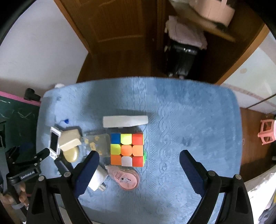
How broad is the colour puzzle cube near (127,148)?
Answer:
0.053 m
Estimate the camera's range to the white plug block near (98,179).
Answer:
0.180 m
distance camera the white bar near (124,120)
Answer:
0.179 m
